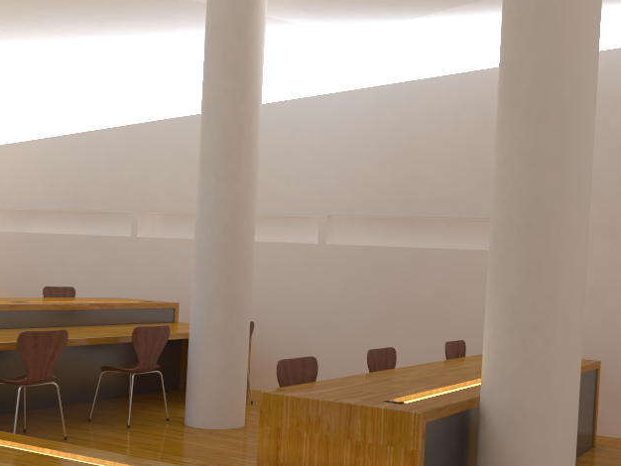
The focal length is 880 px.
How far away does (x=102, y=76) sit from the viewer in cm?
954

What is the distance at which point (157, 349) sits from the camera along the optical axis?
6.25m

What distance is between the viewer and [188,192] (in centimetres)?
870

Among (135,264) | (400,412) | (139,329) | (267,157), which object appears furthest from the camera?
(135,264)

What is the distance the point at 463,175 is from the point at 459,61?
3.27ft

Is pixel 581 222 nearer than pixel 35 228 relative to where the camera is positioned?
Yes

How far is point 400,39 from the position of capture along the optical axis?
7.76m

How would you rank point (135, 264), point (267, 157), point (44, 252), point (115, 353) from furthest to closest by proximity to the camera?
point (44, 252), point (135, 264), point (267, 157), point (115, 353)

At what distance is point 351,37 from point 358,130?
861 millimetres

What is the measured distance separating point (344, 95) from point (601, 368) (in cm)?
323

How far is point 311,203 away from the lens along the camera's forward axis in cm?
797

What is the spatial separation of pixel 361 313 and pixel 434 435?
4.10 metres

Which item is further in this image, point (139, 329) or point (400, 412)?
point (139, 329)

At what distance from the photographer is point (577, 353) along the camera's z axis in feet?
12.1

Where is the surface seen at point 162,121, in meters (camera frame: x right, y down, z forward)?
(-1.47, -1.11, 8.92)

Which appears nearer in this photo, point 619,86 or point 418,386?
point 418,386

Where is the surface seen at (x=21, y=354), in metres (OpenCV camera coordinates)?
(-1.69, 0.72, 5.22)

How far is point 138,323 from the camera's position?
24.8ft

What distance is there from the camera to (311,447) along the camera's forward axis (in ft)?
11.9

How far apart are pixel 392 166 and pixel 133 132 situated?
2.96m

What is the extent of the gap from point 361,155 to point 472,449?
13.7 ft

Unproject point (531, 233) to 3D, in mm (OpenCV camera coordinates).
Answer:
(924, 2, 3647)

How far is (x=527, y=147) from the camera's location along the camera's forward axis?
3679mm
